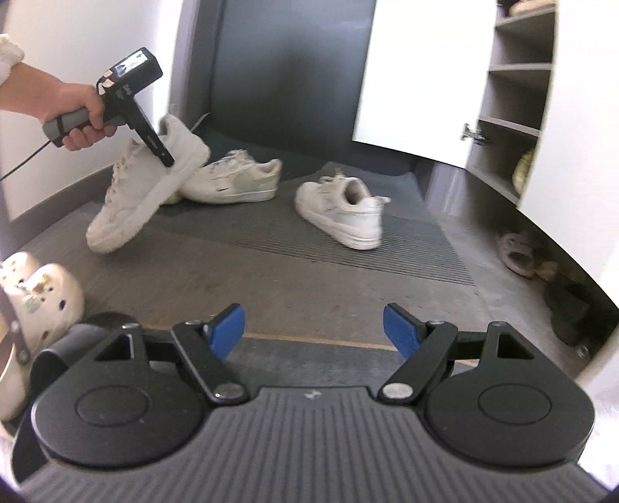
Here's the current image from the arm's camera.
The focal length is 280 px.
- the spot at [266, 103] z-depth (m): 1.025
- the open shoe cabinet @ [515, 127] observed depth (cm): 57.8
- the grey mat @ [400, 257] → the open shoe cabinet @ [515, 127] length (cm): 47.5
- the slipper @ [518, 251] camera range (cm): 67.1
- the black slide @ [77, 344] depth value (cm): 20.3
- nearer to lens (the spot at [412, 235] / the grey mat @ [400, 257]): grey mat @ [400, 257]
